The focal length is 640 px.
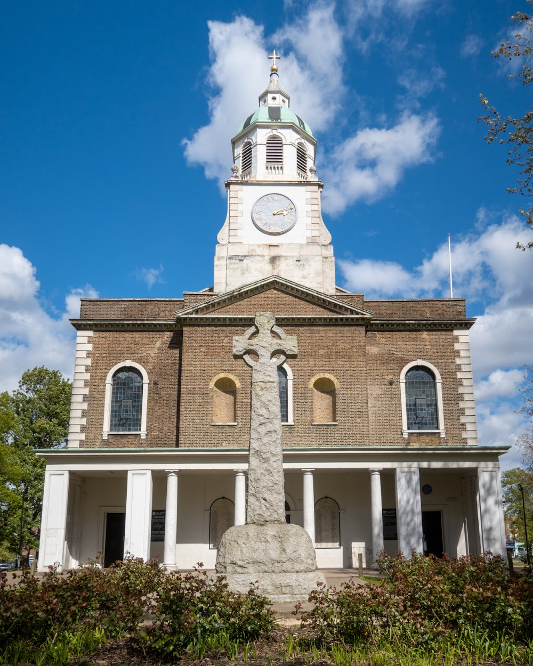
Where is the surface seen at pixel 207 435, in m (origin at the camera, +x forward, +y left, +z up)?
(25.52, 2.35, -4.07)

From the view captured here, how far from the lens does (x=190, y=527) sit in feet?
86.2

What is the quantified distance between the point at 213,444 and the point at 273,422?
49.5 ft

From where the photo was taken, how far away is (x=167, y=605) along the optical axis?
25.7ft

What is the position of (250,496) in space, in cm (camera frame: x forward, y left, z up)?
(1034, 25, -265)

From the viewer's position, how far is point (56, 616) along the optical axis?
8477mm

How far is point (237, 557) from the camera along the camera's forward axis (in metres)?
9.76

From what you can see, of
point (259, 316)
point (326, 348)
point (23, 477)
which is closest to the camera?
point (259, 316)

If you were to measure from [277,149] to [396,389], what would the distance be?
14.4m

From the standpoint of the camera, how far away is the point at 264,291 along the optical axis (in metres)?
27.3

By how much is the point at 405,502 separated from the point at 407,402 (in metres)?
4.64

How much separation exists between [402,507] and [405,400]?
4.84 m

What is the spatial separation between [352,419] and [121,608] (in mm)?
17847

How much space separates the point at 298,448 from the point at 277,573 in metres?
14.5

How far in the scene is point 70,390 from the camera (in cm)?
4822

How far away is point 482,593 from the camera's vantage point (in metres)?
8.33

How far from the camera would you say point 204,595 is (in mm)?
8109

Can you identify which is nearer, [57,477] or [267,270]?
[57,477]

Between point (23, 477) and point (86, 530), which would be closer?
point (86, 530)

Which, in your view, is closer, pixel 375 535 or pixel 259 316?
pixel 259 316

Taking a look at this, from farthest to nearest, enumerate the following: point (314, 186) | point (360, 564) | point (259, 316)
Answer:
point (314, 186) > point (360, 564) > point (259, 316)

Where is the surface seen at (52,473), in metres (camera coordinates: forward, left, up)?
(24.41, 8.17, -5.36)

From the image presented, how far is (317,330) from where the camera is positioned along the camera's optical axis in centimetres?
2691
